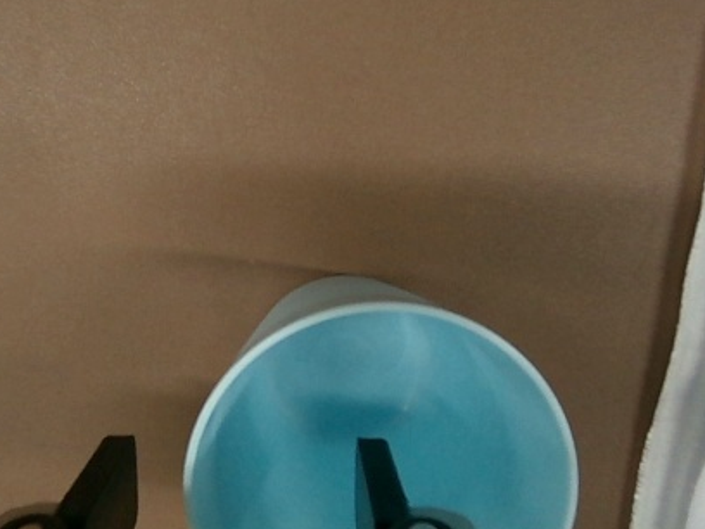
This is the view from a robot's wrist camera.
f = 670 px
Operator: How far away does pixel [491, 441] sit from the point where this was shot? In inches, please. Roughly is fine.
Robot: 7 inches
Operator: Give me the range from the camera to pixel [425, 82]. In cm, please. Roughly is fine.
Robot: 20 centimetres
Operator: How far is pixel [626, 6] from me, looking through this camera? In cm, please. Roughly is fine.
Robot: 20 centimetres
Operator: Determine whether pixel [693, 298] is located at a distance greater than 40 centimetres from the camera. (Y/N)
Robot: N
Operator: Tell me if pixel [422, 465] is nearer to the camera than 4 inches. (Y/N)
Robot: N
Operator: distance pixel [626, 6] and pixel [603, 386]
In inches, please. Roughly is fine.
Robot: 5 inches
